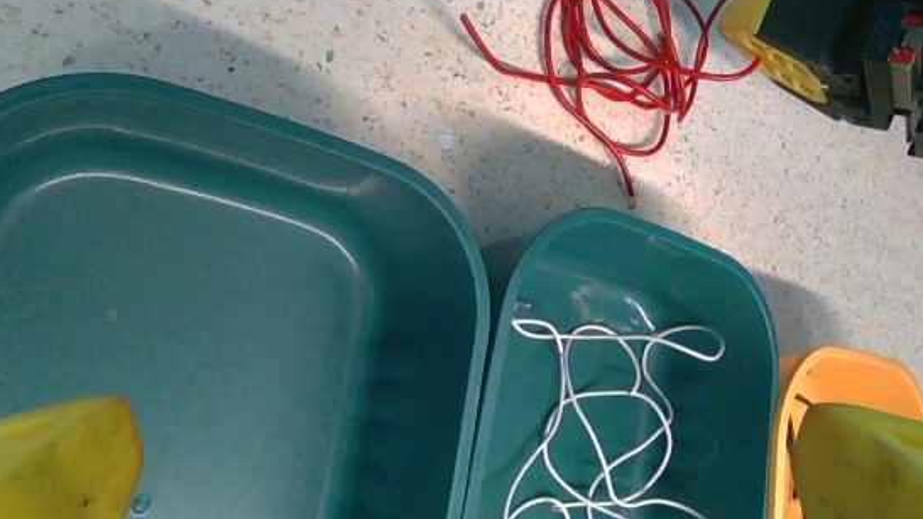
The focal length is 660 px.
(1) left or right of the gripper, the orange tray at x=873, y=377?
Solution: Right
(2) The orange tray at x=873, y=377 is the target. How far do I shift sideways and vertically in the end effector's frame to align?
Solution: Right 23.7 cm; down 19.3 cm
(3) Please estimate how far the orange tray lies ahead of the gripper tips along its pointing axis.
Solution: ~22.5 cm
